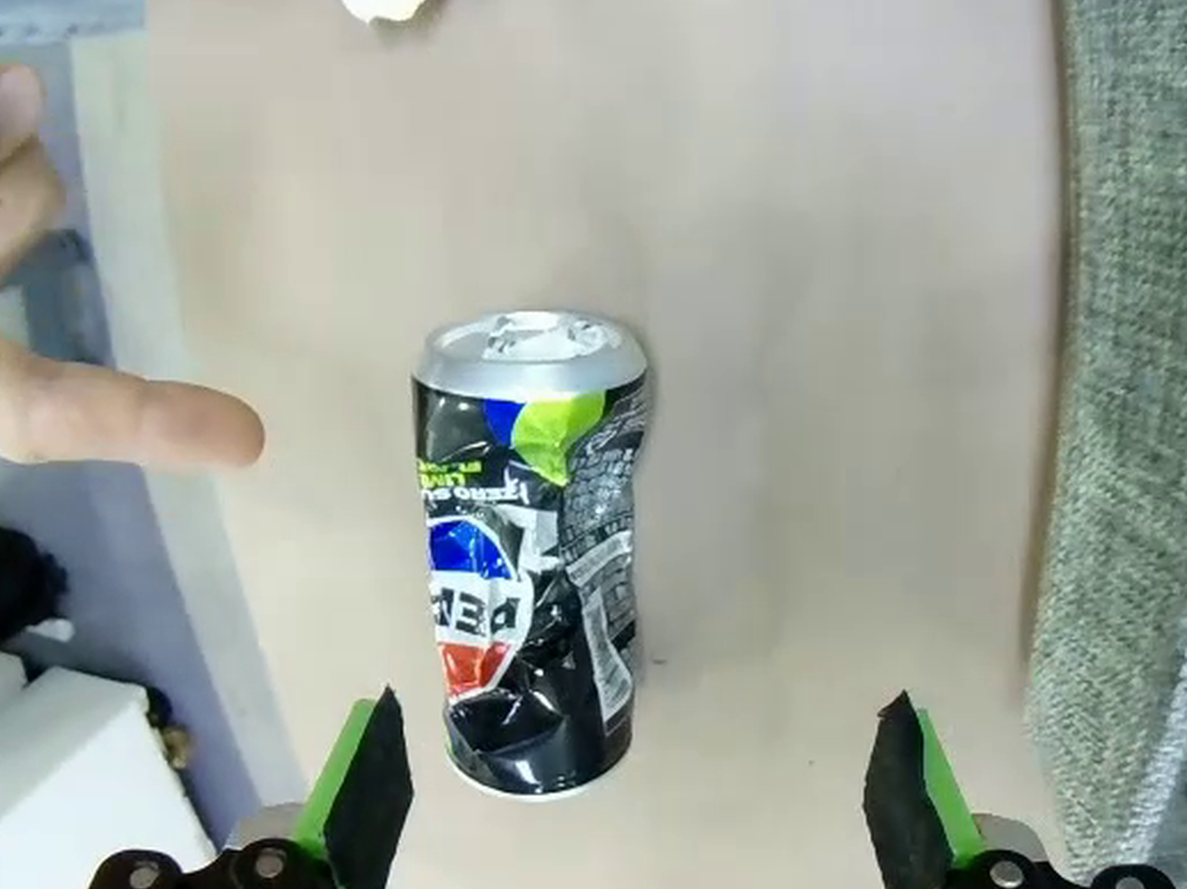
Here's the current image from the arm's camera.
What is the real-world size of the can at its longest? 4.7 inches
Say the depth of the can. 7.1 inches
